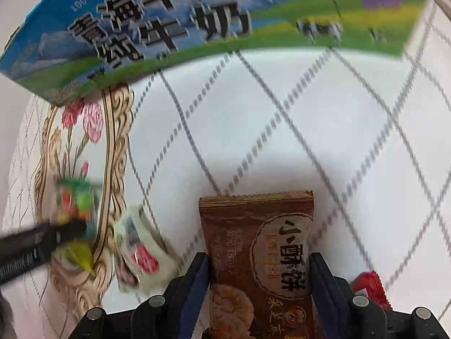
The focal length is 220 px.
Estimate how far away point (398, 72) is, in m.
0.113
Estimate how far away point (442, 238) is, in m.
0.101
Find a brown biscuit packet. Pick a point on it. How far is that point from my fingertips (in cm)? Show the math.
Where the fingertips would meet: pixel (260, 260), depth ≈ 12.9 cm
Brown biscuit packet: pixel (256, 236), depth ≈ 9.1 cm
Ahead = object depth - fingertip depth = 9.1 - 12.9 = -3.8 cm
Right of the fingertips ≈ -0.2 cm
Down from the fingertips ≈ -2.1 cm
Total distance = √(ahead² + right² + down²) = √((-3.8)² + (-0.2)² + (-2.1)²) = 4.3 cm
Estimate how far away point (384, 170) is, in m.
0.111
